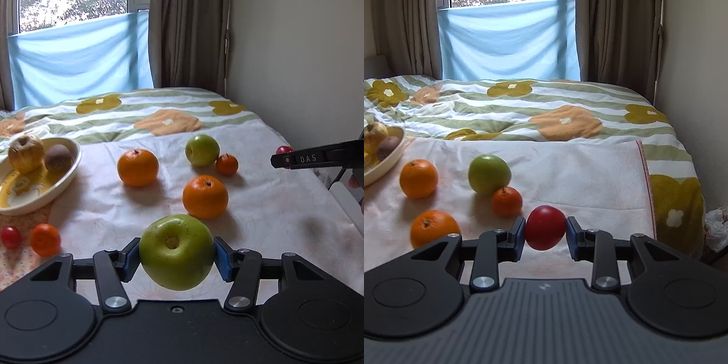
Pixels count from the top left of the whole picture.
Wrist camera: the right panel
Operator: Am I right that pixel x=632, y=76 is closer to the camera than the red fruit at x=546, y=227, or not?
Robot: Nope.
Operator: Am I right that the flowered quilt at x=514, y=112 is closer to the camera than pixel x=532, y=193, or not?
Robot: Nope.
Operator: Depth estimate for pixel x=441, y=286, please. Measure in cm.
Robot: Roughly 5.0 cm.
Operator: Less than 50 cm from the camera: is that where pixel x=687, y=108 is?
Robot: Nope.
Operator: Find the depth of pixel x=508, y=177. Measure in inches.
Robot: Roughly 10.0 in.
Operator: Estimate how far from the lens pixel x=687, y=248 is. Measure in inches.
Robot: Roughly 18.2 in.
